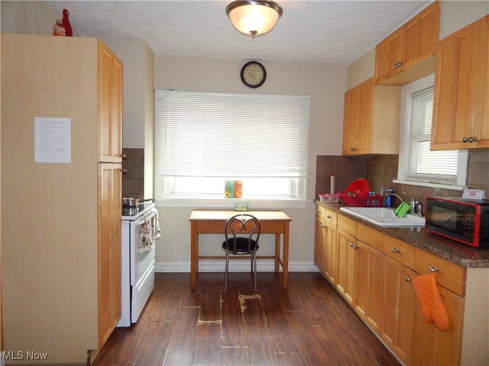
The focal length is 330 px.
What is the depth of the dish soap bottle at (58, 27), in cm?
213.5
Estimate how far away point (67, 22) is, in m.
2.227
